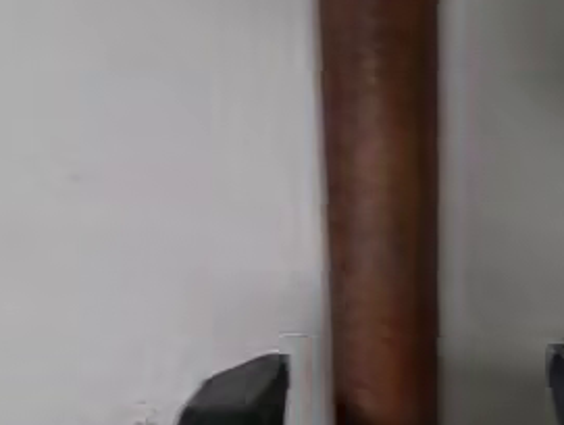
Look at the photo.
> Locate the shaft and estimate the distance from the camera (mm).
x=377, y=117, 86 millimetres
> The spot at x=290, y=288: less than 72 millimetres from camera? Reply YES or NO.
NO
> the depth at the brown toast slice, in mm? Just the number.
Not in the image
